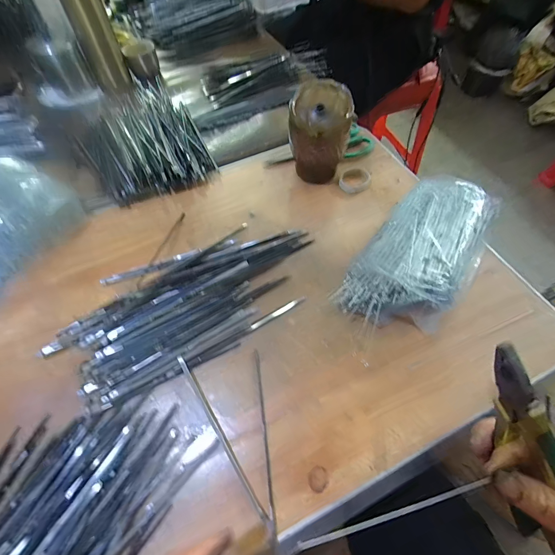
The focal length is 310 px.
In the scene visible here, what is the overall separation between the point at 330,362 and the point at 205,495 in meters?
0.173

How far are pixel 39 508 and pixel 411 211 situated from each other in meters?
0.505

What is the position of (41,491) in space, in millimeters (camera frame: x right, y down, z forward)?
(-215, 196, 285)

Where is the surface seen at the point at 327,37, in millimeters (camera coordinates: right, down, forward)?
(160, -778, 1012)

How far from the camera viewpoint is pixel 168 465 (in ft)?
0.990

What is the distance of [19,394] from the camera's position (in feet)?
1.116

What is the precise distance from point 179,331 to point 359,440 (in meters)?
0.225

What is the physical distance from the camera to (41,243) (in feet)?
1.397

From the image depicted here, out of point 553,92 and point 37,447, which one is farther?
point 553,92

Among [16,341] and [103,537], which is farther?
[16,341]

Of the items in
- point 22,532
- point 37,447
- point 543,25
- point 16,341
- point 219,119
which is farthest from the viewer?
point 543,25

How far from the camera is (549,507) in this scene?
20.7cm

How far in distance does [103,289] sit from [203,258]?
13.3 cm

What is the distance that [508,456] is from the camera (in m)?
0.231

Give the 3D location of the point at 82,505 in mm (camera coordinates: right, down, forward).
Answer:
(-175, 204, 279)

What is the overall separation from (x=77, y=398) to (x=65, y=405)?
13 mm

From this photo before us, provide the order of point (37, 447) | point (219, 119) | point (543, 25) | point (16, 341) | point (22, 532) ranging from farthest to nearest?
point (543, 25) → point (219, 119) → point (16, 341) → point (37, 447) → point (22, 532)

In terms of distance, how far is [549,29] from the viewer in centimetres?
165.1

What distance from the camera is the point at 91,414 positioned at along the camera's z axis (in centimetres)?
32.3

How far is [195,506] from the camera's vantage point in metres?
0.284

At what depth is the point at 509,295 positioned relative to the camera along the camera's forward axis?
359mm

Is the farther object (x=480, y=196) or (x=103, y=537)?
(x=480, y=196)

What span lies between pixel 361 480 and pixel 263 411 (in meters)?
0.111
